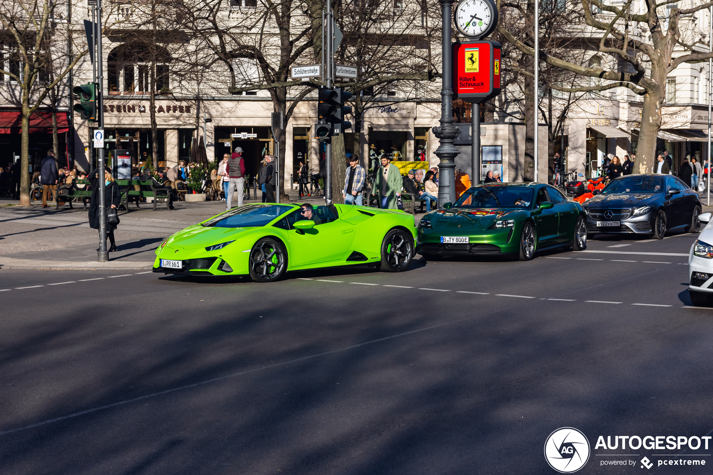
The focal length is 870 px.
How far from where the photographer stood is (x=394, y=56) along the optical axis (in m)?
30.7

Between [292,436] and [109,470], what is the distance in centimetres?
110

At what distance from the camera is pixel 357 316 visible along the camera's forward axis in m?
9.66

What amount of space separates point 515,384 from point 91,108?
11189 millimetres

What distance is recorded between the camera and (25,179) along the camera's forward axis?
29234 millimetres

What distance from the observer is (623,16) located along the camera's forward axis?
29.2 metres

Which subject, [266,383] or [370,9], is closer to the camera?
[266,383]

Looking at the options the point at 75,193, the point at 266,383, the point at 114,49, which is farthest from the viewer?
the point at 114,49

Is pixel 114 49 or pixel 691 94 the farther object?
pixel 691 94

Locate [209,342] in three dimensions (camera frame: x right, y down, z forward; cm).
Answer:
(-139, 99, 820)

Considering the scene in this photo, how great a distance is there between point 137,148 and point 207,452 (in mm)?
40741

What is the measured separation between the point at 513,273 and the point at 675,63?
1990cm

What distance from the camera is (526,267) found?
1438 centimetres

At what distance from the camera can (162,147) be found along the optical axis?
44500 mm

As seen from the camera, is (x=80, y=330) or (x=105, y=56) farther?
(x=105, y=56)

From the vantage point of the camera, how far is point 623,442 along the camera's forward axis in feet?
16.8

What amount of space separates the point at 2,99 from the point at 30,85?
37.6ft

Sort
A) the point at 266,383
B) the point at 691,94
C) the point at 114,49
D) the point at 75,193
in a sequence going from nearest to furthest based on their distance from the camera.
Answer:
the point at 266,383 < the point at 75,193 < the point at 114,49 < the point at 691,94

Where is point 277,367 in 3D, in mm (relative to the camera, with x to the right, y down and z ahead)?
(-649, 1064, 7113)

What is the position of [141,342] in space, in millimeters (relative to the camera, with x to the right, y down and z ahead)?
(-2023, 992, 8188)

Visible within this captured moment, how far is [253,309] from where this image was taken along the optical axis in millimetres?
10195

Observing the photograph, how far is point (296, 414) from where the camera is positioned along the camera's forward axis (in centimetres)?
571

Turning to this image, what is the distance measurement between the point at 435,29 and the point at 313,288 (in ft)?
80.5
